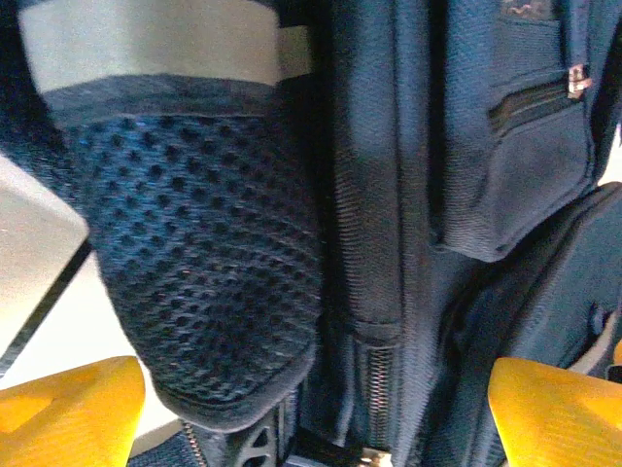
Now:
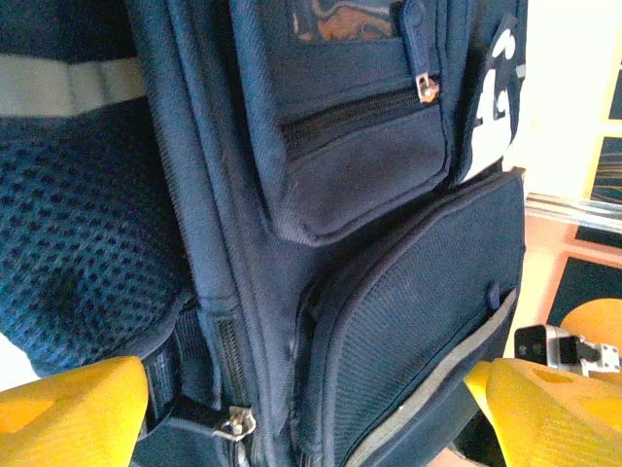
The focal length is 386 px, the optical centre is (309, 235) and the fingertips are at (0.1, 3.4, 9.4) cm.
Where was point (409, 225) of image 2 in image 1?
[554, 238]
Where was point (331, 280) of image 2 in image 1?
[478, 301]
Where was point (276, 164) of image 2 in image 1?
[477, 161]
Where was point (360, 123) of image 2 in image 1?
[520, 118]
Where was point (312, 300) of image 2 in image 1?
[456, 324]
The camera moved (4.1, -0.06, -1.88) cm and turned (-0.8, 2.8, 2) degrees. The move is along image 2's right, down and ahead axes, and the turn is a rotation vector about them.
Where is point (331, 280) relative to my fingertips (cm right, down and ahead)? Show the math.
In image 1: (478, 301)
Lens distortion: small
Corrected for the turn = (478, 301) rotated by (0.8, -2.8, -2) degrees = (458, 289)
Parallax in x = 458 − 331 = 127 px
Pixels from centre = 458 − 309 = 149 px
Depth = (focal length × move right − pixels from centre × move ahead) ÷ parallax = (386 × 4.1 − 149 × (-1.88)) ÷ 127 = (1582.6 − (-280.12)) ÷ 127 = 1862.72 ÷ 127 = 14.7 cm
Right of the camera = (x − centre x) × depth ÷ focal length = (331 − 309) × 14.7 ÷ 386 = 0.8 cm
Down from the camera = (y − centre y) × depth ÷ focal length = (280 − 235) × 14.7 ÷ 386 = 1.7 cm
Offset = (right, down, depth) − fingertips = (0.8, 1.7, 14.7) − (0.1, 3.4, 9.4) = (0.7, -1.7, 5.3) cm
Between the fingers? no
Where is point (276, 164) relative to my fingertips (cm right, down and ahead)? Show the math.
In image 1: (477, 161)
Lens distortion: small
Corrected for the turn = (477, 161) rotated by (0.8, -2.8, -2) degrees = (453, 151)
Parallax in x = 453 − 276 = 177 px
Pixels from centre = 453 − 309 = 144 px
Depth = (focal length × move right − pixels from centre × move ahead) ÷ parallax = (386 × 4.1 − 144 × (-1.88)) ÷ 177 = (1582.6 − (-270.72)) ÷ 177 = 1853.32 ÷ 177 = 10.5 cm
Right of the camera = (x − centre x) × depth ÷ focal length = (276 − 309) × 10.5 ÷ 386 = -0.9 cm
Down from the camera = (y − centre y) × depth ÷ focal length = (164 − 235) × 10.5 ÷ 386 = -1.9 cm
Offset = (right, down, depth) − fingertips = (-0.9, -1.9, 10.5) − (0.1, 3.4, 9.4) = (-1.0, -5.3, 1.1) cm
Between the fingers? no
